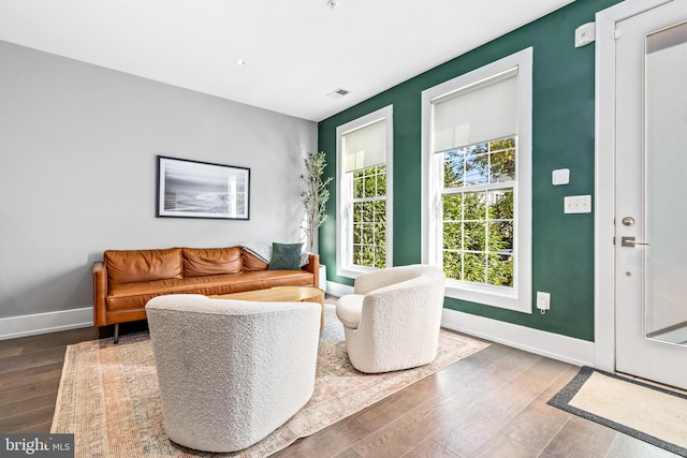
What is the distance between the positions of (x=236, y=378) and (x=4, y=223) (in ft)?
10.8

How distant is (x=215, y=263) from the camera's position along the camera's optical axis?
393 centimetres

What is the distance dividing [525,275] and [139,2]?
12.6 ft

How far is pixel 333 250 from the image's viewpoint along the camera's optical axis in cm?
486

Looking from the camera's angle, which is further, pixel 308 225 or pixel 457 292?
pixel 308 225

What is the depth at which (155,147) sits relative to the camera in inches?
149

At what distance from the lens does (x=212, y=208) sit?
13.7ft

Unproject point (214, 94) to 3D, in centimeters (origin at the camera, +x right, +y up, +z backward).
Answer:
(-171, 177, -417)

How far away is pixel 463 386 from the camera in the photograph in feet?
6.81

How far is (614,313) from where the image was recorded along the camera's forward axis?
2.25 m

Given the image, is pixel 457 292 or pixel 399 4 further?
pixel 457 292

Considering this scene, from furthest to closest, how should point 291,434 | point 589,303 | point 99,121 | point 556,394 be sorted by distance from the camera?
point 99,121 → point 589,303 → point 556,394 → point 291,434

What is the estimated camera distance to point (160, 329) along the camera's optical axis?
55.2 inches

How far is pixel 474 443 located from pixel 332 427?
71 cm

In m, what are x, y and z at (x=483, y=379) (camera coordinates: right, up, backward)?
(0.97, -1.04, -2.18)

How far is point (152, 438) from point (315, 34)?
3.14 m

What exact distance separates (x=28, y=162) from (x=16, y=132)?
11.6 inches

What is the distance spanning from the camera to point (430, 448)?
4.90 ft

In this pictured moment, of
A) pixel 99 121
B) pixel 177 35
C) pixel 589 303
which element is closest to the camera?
pixel 589 303

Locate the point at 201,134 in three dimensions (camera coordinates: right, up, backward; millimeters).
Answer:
(-1847, 1227, -4094)

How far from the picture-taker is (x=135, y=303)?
9.37ft

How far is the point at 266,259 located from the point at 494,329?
2861 mm

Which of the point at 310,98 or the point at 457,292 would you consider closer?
the point at 457,292
